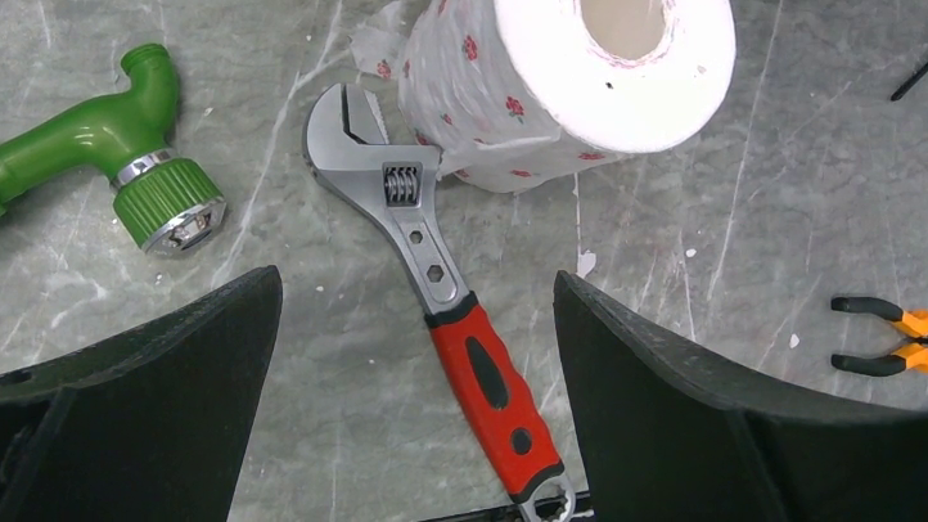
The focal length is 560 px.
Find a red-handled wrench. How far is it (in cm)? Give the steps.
Position in the image: (377, 174)
Edge pixels: (331, 87), (563, 470)
Size in the image = √((563 − 331)² + (470 − 87)²) = 448 px
Physical size ≈ 23.1 cm
Distance = focal length × physical size ÷ size in the image = 560 × 23.1 ÷ 448 = 28.9 cm
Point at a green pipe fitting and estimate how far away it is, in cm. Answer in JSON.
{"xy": [108, 135], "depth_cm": 22.1}
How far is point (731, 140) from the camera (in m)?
0.376
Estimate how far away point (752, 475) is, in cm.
5.9
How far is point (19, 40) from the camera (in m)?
0.237
